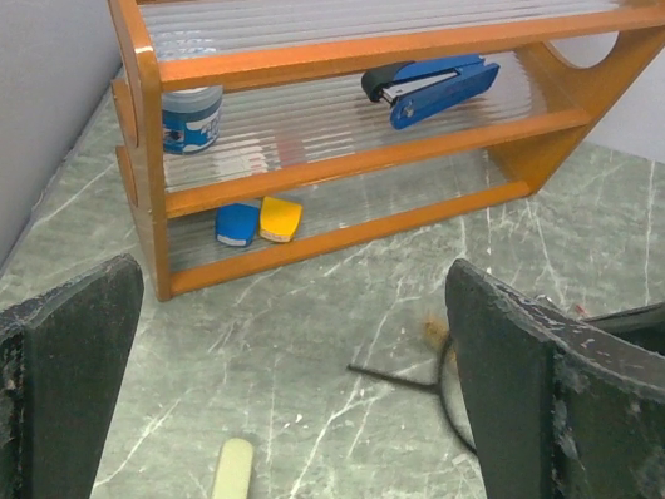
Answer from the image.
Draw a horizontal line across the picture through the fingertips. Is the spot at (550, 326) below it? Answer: Yes
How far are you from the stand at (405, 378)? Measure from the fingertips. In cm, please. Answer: Around 43.7 centimetres
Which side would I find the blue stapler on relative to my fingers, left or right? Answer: Right
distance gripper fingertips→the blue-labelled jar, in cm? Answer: Around 30.8 centimetres
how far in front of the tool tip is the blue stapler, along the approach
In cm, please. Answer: Around 34.3 centimetres
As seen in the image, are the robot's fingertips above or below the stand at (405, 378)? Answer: Above
